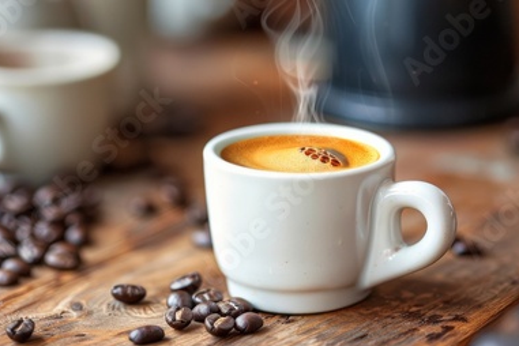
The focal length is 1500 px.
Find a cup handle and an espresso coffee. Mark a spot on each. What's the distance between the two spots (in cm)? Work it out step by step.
Cup handle: at (390, 230), depth ≈ 51.0 cm
Espresso coffee: at (300, 153), depth ≈ 51.3 cm
Gap in the image plane ≈ 4.0 cm
Depth gap = 51.3 - 51.0 = 0.3 cm
Total distance = √(gap in the image plane² + depth gap²) = √(4.0² + 0.3²) = 4.0 cm
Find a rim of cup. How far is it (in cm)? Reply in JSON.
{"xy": [297, 130], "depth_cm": 53.9}
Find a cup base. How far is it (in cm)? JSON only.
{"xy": [297, 299], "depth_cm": 51.3}
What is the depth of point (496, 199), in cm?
62.0
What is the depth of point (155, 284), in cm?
54.9
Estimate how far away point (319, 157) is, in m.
0.51
